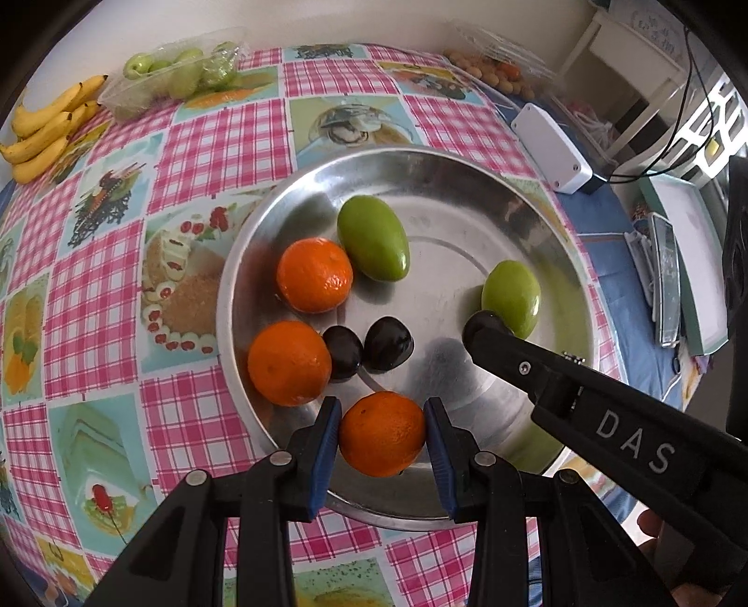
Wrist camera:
Query: How wide does the orange @ column 383, row 431 measure?
Result: Looks like 33 millimetres.
Query: Which is closer to where the photo was taken from, the orange @ column 383, row 431 or the steel bowl @ column 463, row 218?
Result: The orange, by the look of it.
